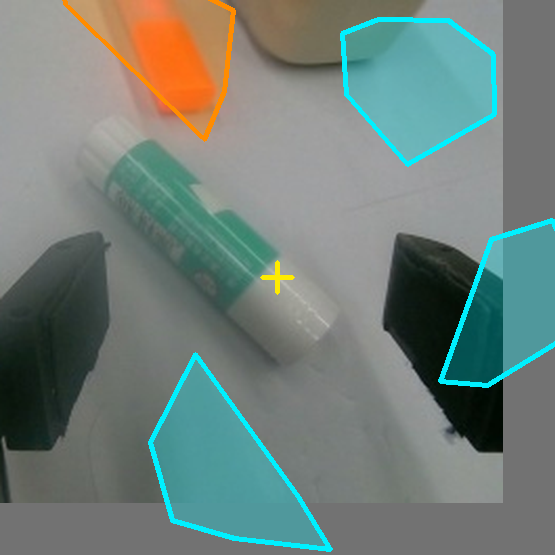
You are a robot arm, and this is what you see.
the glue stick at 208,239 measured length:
3.8 in
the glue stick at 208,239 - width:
1.0 in
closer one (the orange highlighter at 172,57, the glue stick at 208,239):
the glue stick
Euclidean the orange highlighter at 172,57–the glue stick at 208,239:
3.4 in
